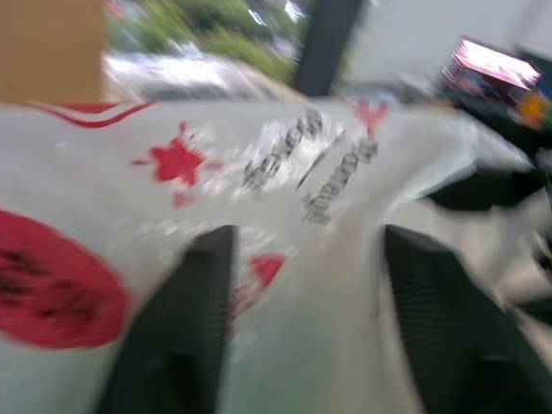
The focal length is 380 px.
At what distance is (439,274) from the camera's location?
0.08m

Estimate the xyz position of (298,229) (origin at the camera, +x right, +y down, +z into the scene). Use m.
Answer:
(0.007, 0.007, 0.119)

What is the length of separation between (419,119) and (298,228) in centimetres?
5.8

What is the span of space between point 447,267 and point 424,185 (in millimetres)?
58

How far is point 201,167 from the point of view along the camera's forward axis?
0.387ft

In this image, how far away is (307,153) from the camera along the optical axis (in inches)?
5.04

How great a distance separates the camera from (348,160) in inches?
5.12

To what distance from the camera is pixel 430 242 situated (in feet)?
0.29

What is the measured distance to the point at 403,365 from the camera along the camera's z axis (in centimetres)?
8.5

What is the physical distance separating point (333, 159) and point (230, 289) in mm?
66

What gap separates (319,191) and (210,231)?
4.7 cm

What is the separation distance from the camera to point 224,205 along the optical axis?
11.9cm

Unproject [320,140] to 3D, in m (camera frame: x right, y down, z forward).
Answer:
(0.015, -0.023, 0.129)

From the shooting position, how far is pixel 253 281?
4.02 inches

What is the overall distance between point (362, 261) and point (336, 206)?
0.082 ft

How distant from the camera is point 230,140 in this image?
121 mm

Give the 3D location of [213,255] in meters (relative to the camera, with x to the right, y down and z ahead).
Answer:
(-0.013, 0.010, 0.078)

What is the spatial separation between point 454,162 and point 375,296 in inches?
2.52
